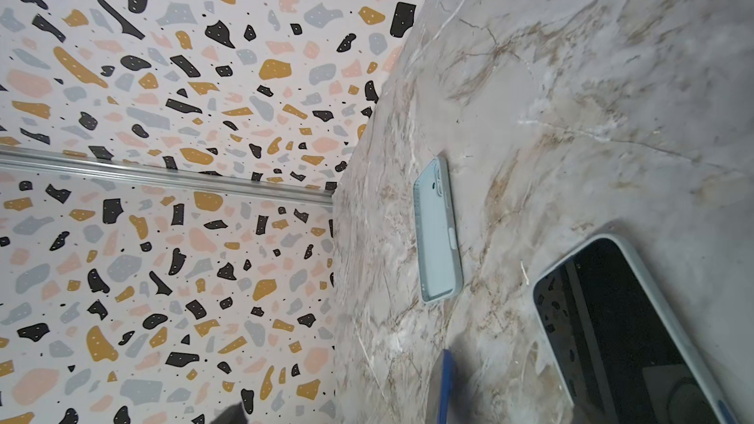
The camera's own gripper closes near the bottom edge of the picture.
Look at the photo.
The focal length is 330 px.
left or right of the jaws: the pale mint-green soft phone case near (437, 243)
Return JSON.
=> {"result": "right"}
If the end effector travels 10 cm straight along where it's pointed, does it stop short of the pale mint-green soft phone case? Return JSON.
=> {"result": true}
